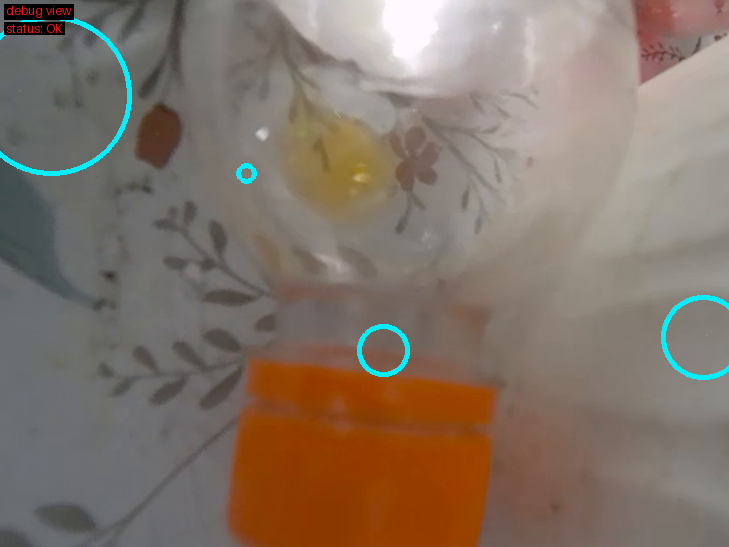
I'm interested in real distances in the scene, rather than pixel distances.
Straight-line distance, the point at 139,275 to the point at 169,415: 2.1 cm.
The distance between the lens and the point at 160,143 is 9.5 cm.
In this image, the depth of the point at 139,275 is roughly 9.3 cm.
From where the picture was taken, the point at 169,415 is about 9.3 cm away.
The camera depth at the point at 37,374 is 8.7 cm.
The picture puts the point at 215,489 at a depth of 9.5 cm.
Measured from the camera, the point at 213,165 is 9.8 cm away.
